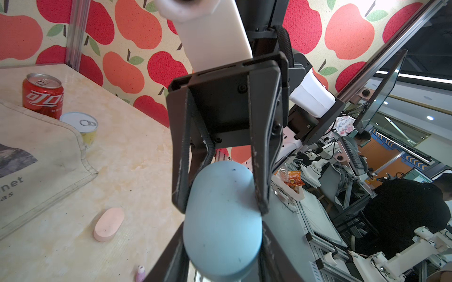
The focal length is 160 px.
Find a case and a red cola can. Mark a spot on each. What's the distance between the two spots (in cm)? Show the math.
Case: pixel (221, 219), depth ≈ 7.4 cm
Red cola can: pixel (43, 96), depth ≈ 35.6 cm
Gap in the image plane ≈ 42.4 cm
Depth gap = 35.6 − 7.4 = 28.2 cm
Total distance = √(gap in the image plane² + depth gap²) = √(42.4² + 28.2²) = 50.9 cm
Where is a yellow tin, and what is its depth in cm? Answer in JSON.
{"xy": [80, 127], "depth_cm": 39.5}
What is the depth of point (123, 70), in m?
0.69
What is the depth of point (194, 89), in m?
0.12
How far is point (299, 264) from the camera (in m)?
0.57
